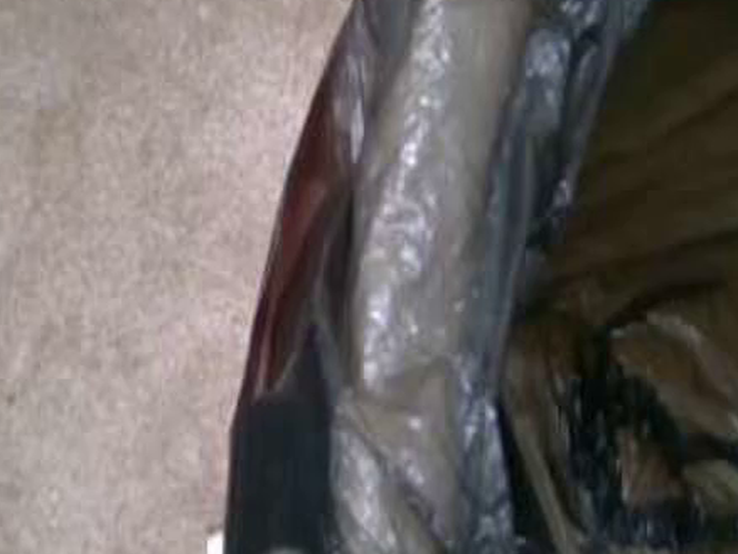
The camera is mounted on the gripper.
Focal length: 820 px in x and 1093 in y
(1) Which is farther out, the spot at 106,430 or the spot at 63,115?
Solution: the spot at 63,115
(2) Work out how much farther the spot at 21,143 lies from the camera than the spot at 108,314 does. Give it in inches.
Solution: 3.8 inches
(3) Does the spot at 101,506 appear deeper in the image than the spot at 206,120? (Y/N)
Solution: N
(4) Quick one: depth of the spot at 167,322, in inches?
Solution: 23.5 inches
